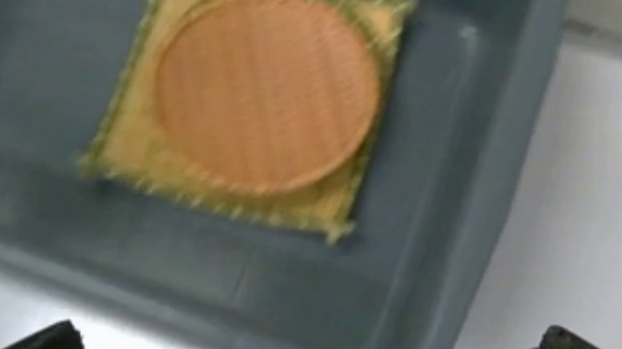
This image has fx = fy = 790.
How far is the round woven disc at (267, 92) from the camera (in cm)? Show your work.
True size ≈ 17.1 cm
Edge pixels: (155, 92), (378, 92)
Size in the image = 378 − 155 = 223 px
Depth = focal length × true size / size in the image = 790 × 17.1 / 223 = 60.6 cm
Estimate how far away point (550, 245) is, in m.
0.620
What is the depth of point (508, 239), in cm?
62.1
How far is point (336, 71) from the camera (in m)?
0.616
